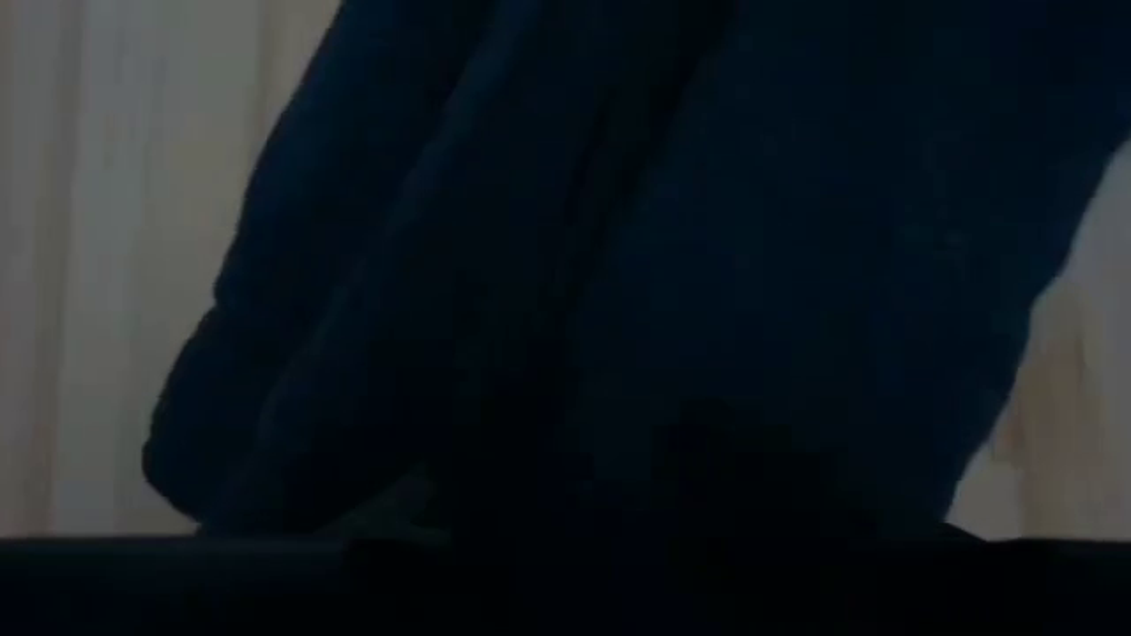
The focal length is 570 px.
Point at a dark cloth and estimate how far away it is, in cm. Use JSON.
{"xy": [707, 265], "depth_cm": 12.2}
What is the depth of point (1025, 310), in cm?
12.5
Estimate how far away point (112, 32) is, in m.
0.121
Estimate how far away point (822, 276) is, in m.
0.125
